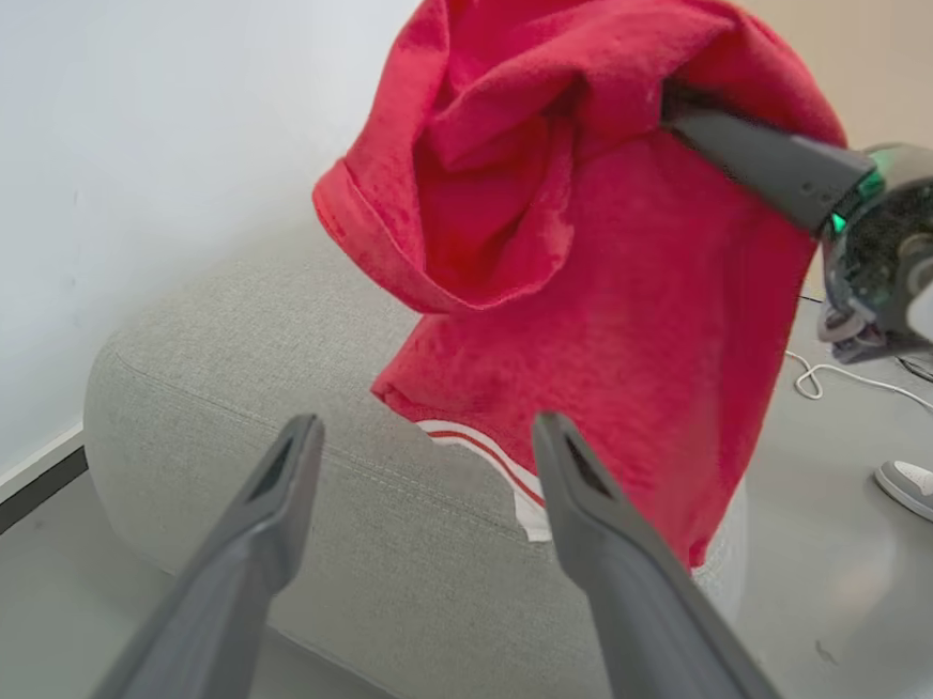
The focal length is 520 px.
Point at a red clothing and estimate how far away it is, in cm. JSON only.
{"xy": [598, 269], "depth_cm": 20.1}
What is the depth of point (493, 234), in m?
0.188
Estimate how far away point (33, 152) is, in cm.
52.8
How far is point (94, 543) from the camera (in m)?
0.645
